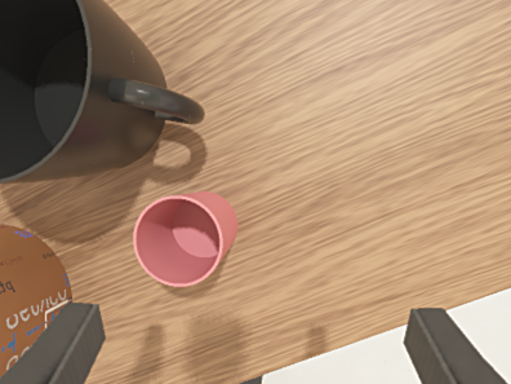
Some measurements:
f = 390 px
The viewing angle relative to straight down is 7°.
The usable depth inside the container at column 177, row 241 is 2 inches.
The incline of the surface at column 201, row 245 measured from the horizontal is 0°.
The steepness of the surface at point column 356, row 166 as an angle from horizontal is 0°.
